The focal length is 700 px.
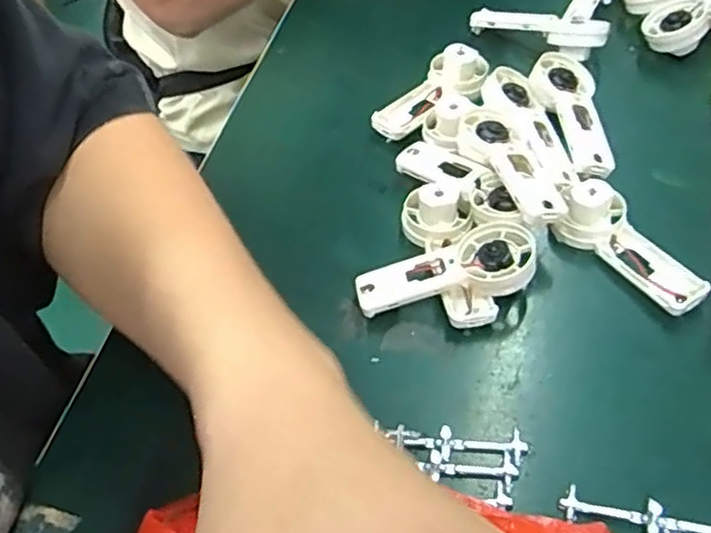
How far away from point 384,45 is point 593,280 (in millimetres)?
286

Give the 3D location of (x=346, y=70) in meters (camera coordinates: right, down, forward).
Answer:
(-0.007, -0.153, 0.547)

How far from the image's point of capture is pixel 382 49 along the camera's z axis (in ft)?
1.856

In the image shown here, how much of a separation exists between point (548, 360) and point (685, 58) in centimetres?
25.1

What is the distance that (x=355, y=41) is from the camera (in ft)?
1.897

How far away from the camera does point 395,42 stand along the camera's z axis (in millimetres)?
572

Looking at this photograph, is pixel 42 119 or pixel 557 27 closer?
pixel 42 119

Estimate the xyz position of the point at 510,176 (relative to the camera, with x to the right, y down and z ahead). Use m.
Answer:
(0.083, -0.048, 0.377)

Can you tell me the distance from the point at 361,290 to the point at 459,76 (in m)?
0.180

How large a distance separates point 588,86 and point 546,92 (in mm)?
30

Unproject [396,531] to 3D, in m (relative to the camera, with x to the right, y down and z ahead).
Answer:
(0.009, 0.059, 0.155)

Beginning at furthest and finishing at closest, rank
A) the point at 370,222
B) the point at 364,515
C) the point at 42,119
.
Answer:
the point at 370,222, the point at 42,119, the point at 364,515

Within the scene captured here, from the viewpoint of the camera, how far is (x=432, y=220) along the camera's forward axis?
388mm

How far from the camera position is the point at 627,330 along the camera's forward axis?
36.2 centimetres

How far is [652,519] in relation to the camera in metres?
0.287

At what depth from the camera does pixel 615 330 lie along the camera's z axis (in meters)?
0.365

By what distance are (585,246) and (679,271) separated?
48 mm

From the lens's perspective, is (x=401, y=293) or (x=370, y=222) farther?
(x=370, y=222)

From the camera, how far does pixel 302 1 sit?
614 millimetres

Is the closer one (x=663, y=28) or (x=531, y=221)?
(x=531, y=221)

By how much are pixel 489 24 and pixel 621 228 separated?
195 mm

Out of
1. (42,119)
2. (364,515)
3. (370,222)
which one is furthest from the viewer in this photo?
(370,222)

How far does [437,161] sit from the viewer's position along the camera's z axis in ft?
1.335
